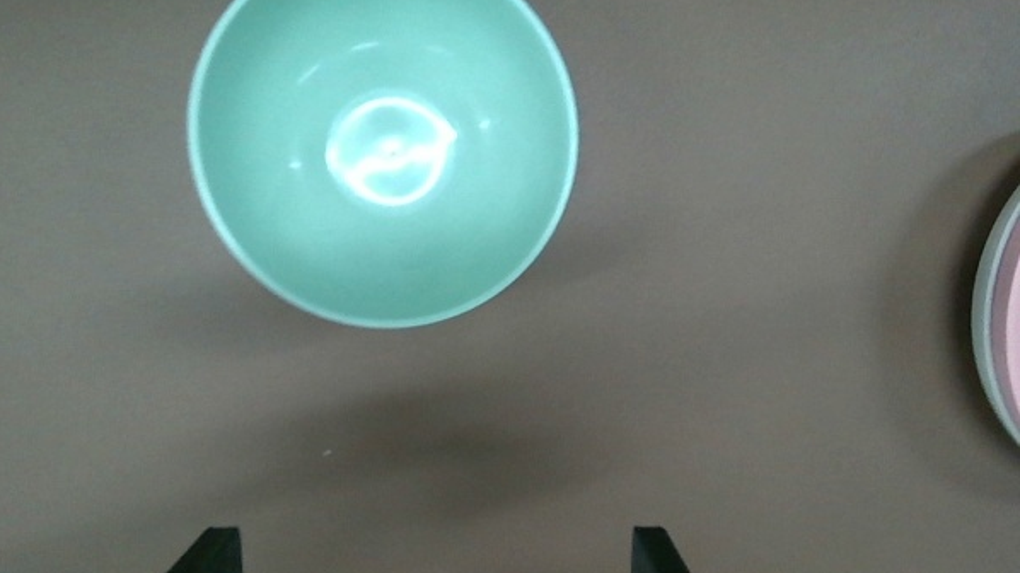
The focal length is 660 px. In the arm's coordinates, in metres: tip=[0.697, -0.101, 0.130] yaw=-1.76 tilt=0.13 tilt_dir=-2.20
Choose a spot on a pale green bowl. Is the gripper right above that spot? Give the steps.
Pale green bowl: pixel (384, 132)
Going straight down, the gripper lands at: (421, 387)
Offset right in the image ~ -0.012 m
Offset up in the image ~ 0.112 m
Image right, in the arm's axes = (cos(yaw), sin(yaw)) = (cos(-1.76), sin(-1.76)) = (-0.188, -0.982)
Image up, in the arm's axes = (-sin(yaw), cos(yaw)) = (0.982, -0.188)
Move = offset right * image right + offset up * image up = -0.012 * (-0.188, -0.982) + 0.112 * (0.982, -0.188) = (0.112, -0.009) m
Goal = tip + move = (0.697, -0.101) + (0.112, -0.009) = (0.809, -0.110) m
Length of the move = sqrt(0.112**2 + (-0.009)**2) = 0.112 m
Lined up (within 0.02 m)? 0.112 >= 0.02, so no
